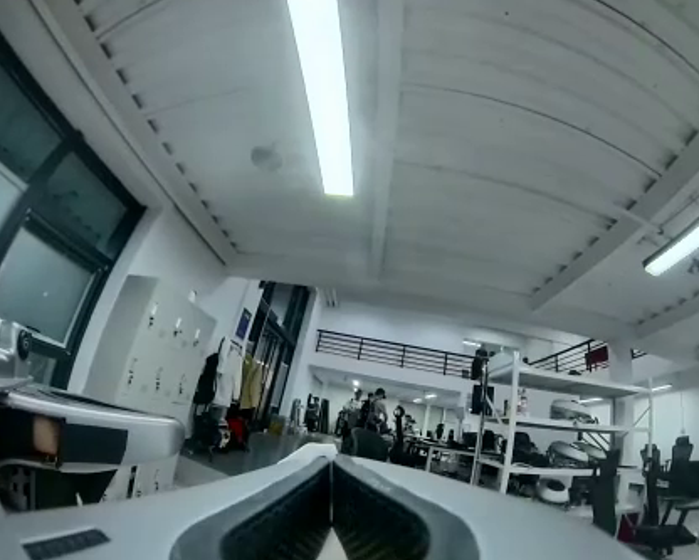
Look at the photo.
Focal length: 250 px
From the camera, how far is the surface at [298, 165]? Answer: About 1.88 m from the camera.
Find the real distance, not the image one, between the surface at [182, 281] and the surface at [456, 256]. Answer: It's about 2.72 m.
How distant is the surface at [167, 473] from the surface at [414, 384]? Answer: 4.33 m
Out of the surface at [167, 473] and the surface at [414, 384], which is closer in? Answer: The surface at [167, 473] is in front.
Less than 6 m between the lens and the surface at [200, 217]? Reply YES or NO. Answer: YES
